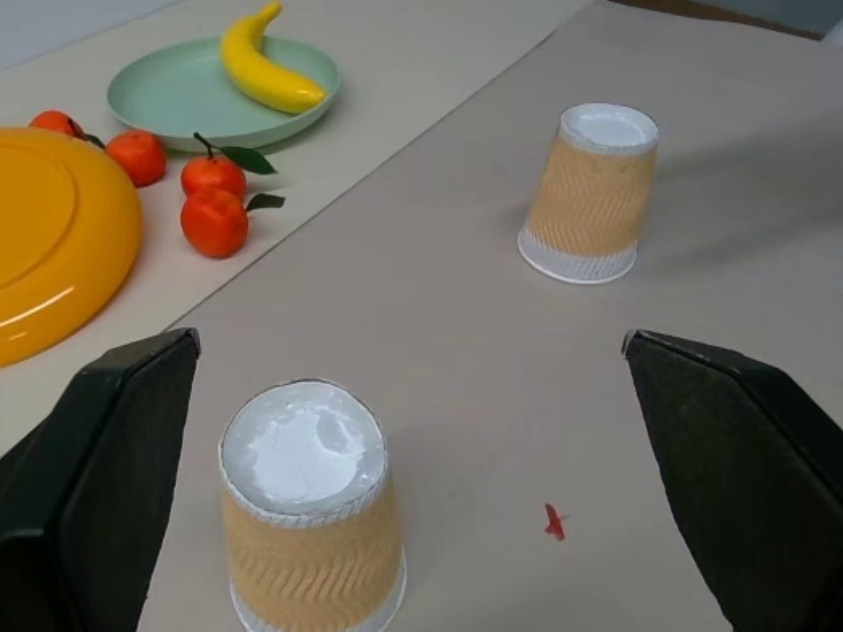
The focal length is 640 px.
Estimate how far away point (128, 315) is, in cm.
36.2
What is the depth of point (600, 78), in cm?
57.0
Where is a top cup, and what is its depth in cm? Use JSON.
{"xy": [579, 236], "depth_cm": 35.6}
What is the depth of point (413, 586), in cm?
25.0
